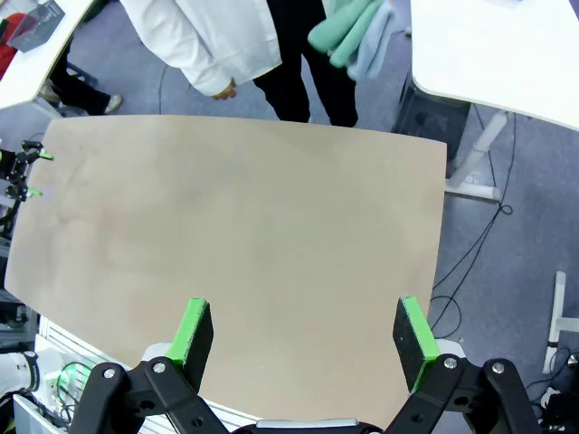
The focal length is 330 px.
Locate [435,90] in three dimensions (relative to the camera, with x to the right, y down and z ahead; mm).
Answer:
(320, -297, 638)

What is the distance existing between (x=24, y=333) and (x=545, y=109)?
273.5 centimetres

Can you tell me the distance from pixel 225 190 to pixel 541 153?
1658mm

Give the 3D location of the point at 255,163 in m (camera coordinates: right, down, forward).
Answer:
(-0.075, -0.127, 0.668)

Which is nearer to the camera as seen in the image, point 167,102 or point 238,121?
point 238,121

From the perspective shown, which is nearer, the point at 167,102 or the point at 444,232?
the point at 444,232

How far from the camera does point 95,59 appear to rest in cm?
224.0

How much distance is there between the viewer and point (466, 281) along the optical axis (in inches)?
52.60

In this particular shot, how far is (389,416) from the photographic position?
0.506 m

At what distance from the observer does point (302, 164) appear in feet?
2.123

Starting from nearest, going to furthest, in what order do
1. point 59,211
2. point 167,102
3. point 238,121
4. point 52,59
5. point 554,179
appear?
point 238,121
point 59,211
point 52,59
point 554,179
point 167,102

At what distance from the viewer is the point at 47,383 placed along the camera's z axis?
0.709 m

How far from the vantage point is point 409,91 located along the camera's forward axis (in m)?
1.155

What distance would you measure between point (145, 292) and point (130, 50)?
2.354 meters

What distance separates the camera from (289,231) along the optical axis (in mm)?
621

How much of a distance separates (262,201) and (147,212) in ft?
0.909

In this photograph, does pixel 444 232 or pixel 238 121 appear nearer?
pixel 238 121

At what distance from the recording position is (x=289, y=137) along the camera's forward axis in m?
0.667

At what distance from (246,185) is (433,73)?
0.495 metres

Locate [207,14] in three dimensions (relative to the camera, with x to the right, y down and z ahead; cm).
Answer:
(-18.1, -45.4, 58.9)

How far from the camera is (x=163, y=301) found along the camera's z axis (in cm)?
64.1

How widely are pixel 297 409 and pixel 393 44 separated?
1.899 meters

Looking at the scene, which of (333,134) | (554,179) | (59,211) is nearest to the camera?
(333,134)
